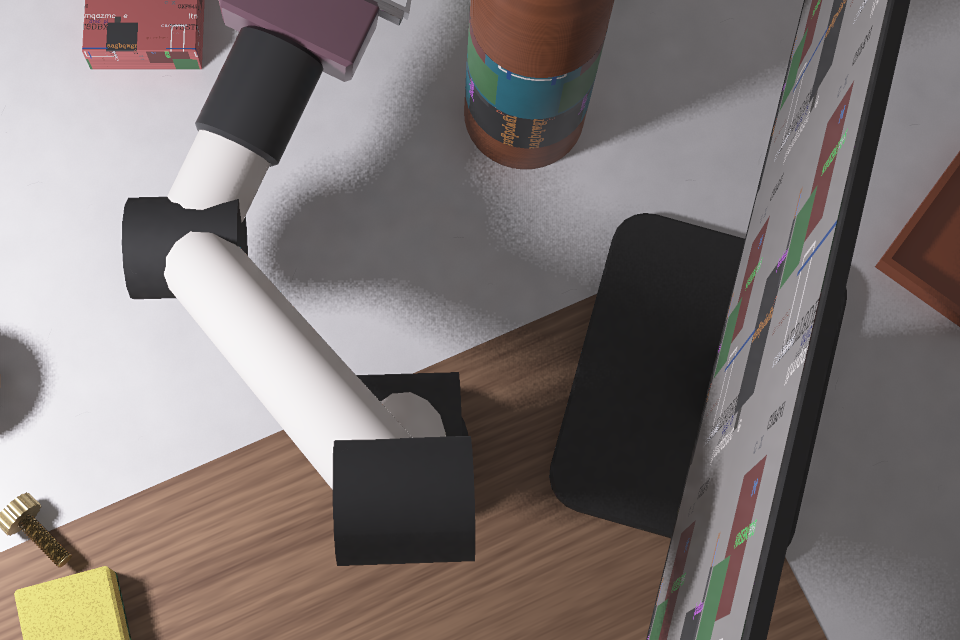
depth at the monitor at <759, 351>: 80 centimetres.
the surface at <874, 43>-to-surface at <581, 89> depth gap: 32 centimetres.
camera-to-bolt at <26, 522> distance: 102 centimetres.
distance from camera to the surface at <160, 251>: 95 centimetres.
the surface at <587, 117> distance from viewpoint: 114 centimetres.
